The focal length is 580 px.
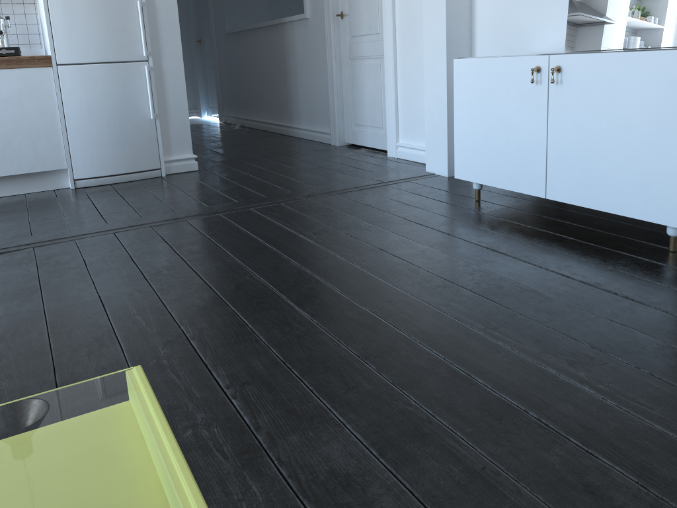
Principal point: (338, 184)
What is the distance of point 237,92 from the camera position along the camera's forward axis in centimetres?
737

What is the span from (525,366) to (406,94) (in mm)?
3029

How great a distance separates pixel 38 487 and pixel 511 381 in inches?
347

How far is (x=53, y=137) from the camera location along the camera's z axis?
380 centimetres

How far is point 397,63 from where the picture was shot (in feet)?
14.1

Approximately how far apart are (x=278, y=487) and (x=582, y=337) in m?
0.92

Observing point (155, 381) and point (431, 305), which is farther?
point (431, 305)

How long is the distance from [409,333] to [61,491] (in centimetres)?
860

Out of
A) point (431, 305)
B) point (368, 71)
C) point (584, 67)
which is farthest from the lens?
point (368, 71)

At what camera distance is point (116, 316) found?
184cm

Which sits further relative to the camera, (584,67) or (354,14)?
(354,14)

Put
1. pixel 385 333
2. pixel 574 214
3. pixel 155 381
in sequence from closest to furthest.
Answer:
1. pixel 155 381
2. pixel 385 333
3. pixel 574 214

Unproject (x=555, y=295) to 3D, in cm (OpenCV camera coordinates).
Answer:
(68, 35, 183)

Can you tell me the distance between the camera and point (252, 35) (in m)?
6.67

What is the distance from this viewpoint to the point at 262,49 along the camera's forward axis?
6482mm

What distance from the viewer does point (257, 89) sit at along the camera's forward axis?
6772 mm

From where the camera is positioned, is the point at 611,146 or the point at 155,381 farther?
the point at 611,146

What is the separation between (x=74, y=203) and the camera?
347 centimetres

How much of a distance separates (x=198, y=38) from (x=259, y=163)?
478 centimetres

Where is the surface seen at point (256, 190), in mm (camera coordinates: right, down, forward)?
(-499, 38, 3555)

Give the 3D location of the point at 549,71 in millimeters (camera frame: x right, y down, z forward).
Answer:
(878, -470, 2427)

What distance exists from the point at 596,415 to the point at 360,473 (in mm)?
521

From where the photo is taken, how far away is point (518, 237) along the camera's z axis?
7.92ft
